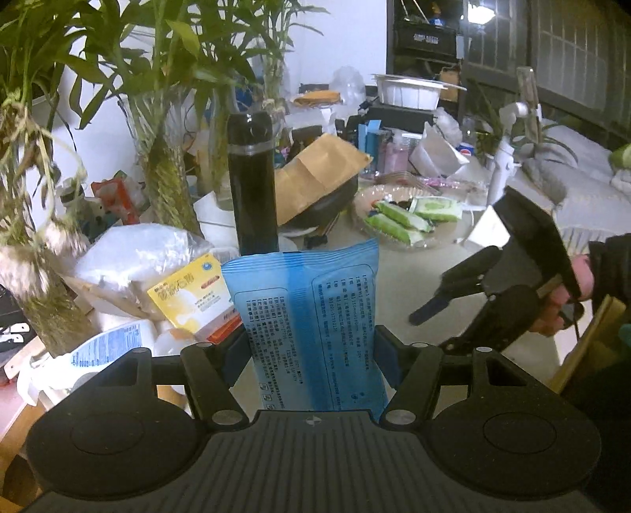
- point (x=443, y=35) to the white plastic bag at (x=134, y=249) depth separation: 22 in
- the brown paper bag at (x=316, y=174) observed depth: 19 in
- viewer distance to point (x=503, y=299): 9 in
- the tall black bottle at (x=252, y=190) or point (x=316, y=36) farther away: point (x=316, y=36)
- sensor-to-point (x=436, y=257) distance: 18 in
